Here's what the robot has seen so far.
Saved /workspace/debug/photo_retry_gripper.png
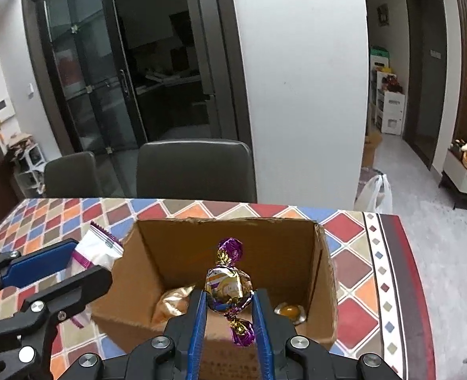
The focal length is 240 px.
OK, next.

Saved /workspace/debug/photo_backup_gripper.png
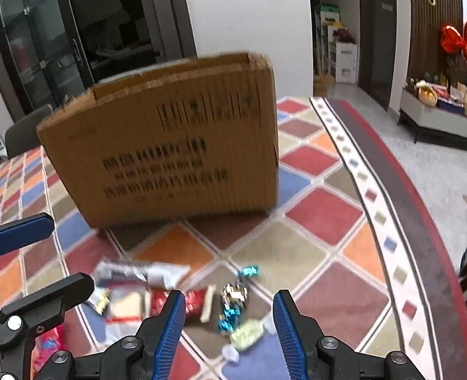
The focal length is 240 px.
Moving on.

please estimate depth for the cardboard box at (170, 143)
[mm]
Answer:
206 mm
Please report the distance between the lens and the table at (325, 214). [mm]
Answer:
254 mm
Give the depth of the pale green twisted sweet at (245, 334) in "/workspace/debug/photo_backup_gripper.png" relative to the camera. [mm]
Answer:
160 mm
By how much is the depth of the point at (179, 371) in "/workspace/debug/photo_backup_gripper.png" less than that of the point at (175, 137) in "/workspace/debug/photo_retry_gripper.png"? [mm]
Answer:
2973 mm
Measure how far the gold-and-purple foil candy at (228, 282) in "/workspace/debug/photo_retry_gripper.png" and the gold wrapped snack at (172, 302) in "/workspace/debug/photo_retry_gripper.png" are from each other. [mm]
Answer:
229 mm
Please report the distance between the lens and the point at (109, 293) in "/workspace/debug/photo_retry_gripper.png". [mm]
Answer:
224 mm
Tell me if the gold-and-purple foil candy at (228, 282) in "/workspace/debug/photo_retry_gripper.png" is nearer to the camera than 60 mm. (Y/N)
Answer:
N
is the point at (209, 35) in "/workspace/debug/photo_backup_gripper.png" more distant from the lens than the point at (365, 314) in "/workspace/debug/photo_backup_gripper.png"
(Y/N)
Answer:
Y
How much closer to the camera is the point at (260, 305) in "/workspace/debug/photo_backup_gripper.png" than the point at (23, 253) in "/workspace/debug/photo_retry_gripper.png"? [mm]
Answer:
328 mm
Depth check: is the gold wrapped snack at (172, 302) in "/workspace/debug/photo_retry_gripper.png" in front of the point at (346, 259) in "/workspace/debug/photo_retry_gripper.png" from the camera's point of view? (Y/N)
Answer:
Y
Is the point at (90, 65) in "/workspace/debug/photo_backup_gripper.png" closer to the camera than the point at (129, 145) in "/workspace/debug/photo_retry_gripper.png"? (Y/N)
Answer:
Y
